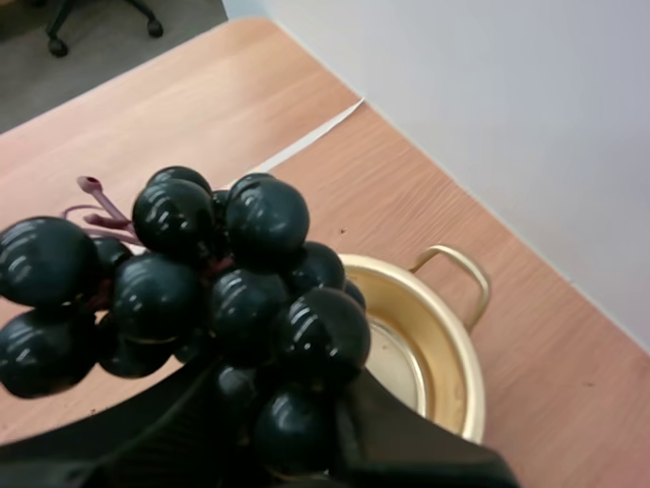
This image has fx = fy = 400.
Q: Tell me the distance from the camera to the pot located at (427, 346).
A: 240 millimetres or so.
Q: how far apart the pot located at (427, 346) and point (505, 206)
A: About 166 millimetres, straight-line.
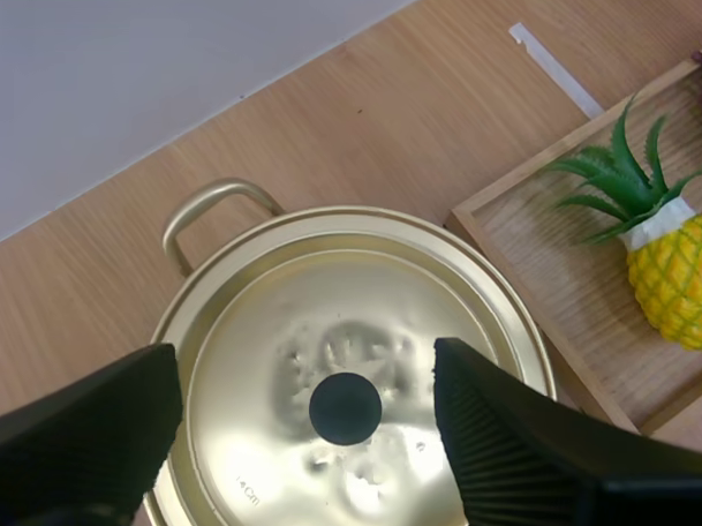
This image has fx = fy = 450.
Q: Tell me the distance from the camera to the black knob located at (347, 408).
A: 156 millimetres or so.
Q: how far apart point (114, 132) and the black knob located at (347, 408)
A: About 221 millimetres, straight-line.
